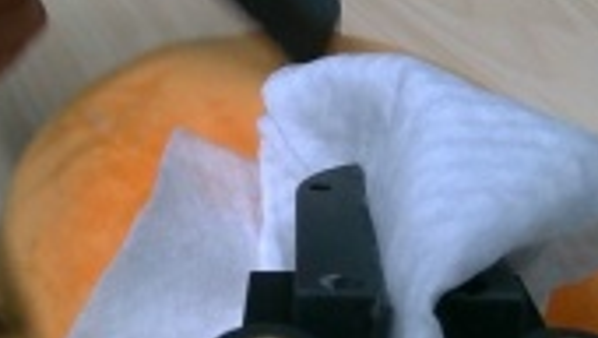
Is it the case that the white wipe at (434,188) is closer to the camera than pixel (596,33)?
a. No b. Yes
b. Yes
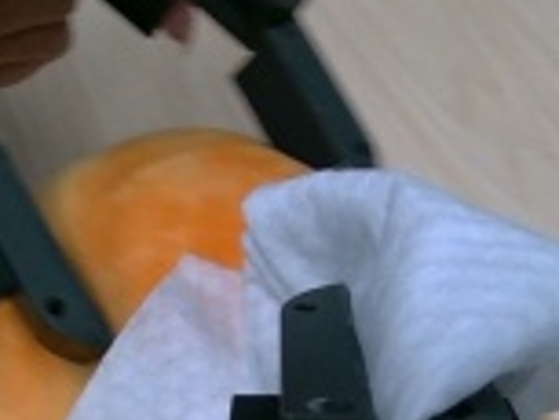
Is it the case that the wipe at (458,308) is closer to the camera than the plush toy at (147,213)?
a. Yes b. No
a. Yes
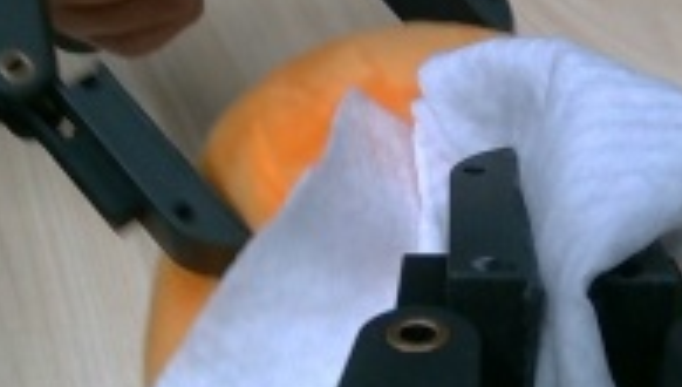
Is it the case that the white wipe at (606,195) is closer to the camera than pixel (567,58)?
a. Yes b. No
a. Yes
